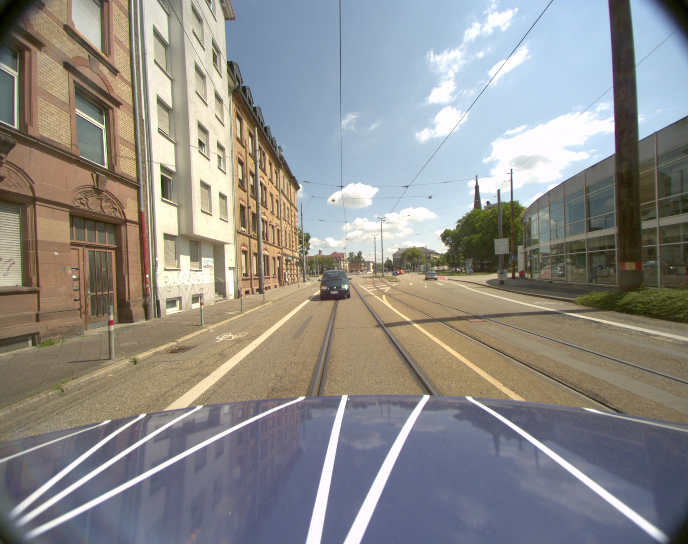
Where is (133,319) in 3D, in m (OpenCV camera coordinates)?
(-7.05, 1.47, 8.02)

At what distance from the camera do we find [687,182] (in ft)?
46.4

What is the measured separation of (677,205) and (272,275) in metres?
26.8

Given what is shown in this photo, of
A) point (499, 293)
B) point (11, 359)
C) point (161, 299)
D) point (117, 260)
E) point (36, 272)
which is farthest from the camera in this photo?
point (499, 293)

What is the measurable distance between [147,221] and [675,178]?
2475 centimetres

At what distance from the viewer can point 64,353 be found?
5.52 m

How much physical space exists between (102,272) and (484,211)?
85.8m

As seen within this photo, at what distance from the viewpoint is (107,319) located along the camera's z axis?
767 centimetres

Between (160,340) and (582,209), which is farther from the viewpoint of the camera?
(582,209)

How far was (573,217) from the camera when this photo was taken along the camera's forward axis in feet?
59.2

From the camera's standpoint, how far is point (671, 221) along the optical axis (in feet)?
33.4

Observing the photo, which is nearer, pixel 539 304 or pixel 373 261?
pixel 539 304

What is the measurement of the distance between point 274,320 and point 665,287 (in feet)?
56.2

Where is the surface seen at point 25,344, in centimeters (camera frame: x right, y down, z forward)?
(-713, 156, 538)

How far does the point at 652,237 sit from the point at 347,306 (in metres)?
15.5

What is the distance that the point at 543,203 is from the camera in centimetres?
1973

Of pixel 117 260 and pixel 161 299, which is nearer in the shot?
pixel 117 260

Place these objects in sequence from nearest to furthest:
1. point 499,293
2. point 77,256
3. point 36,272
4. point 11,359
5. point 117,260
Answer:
point 11,359 → point 36,272 → point 77,256 → point 117,260 → point 499,293

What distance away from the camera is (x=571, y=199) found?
17263 mm

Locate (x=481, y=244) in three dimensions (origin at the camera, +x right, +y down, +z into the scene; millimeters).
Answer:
(35766, -7871, 63529)

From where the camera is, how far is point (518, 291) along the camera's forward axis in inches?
591

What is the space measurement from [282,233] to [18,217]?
23505 millimetres

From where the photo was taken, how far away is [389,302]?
12064 mm
